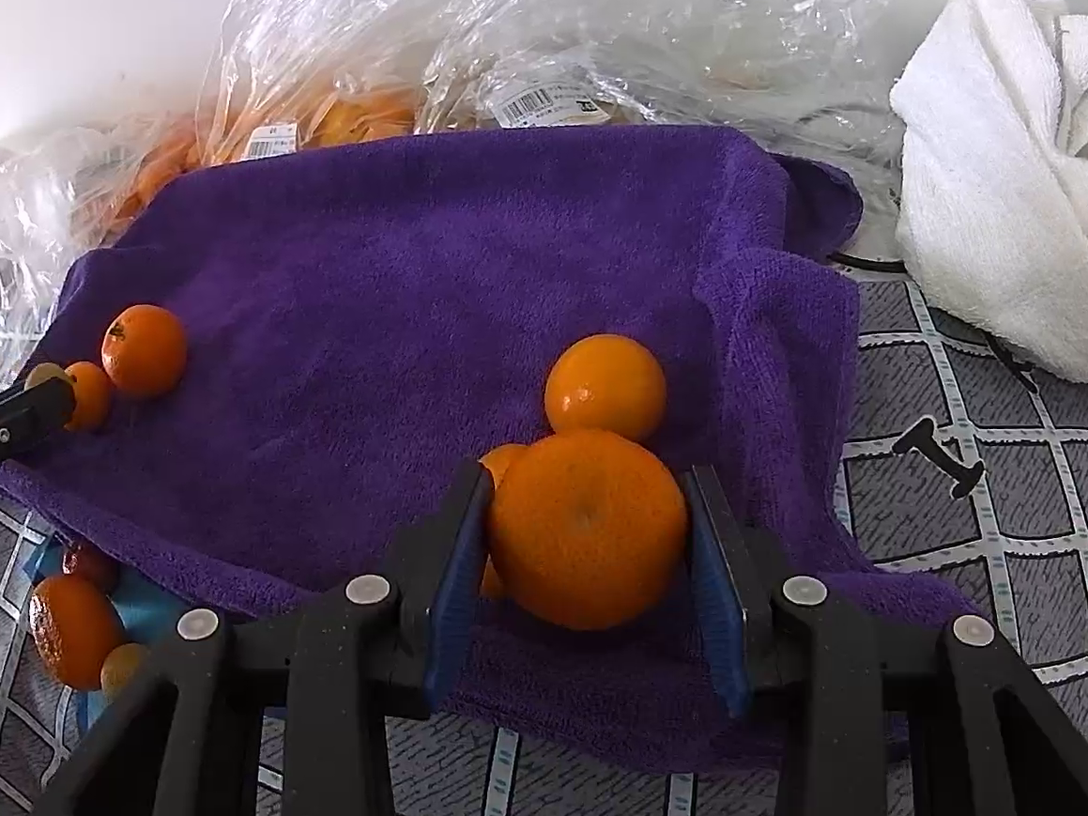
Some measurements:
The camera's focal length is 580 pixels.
Q: I'm curious how wide the large orange near (589,515) is.
A: Around 0.035 meters.
Q: How far back from the lens is the purple towel?
A: Around 0.224 meters.
Q: The white cloth near (1033,231) is how far from the large orange near (589,515)?
A: Around 0.161 meters.
